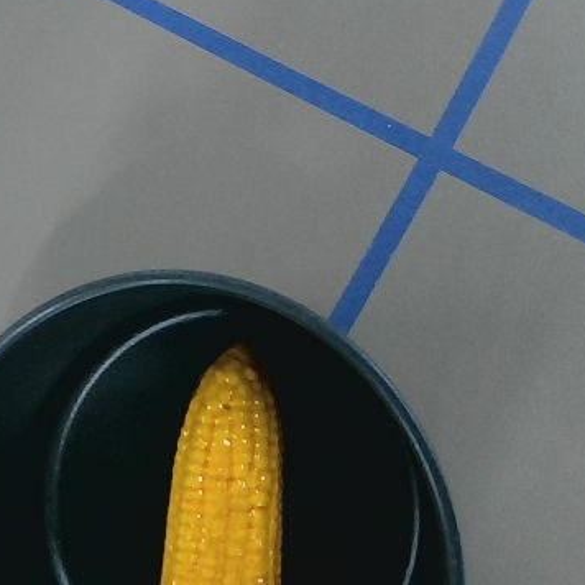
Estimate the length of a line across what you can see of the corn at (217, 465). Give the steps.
Physical size ≈ 3.8 cm
Edges: (175, 464), (280, 467)
Apparent size = √((280 - 175)² + (467 - 464)²) = 105 px
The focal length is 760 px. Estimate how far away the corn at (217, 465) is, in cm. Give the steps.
Depth = focal length · physical size / apparent size = 760 · 3.8 / 105 = 27.5 cm
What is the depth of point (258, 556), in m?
0.26
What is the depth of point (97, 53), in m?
0.35
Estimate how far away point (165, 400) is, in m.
0.32
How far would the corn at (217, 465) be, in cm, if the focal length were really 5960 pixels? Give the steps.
Depth = focal length · physical size / apparent size = 5960 · 3.8 / 105 = 215.7 cm
